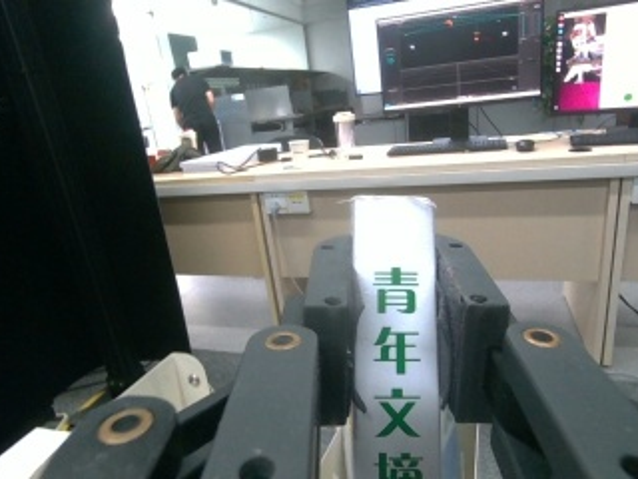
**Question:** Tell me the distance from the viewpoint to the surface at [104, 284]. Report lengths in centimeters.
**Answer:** About 142.5 centimeters.

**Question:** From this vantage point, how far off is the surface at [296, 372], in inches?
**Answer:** About 2.5 inches.

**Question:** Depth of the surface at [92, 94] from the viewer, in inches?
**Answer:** About 49.8 inches.

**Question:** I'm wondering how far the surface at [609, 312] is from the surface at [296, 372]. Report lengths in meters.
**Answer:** About 1.647 meters.

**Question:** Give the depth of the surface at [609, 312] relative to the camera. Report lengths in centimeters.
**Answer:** About 137.4 centimeters.

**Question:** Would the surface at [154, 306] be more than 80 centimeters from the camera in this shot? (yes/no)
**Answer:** Yes.

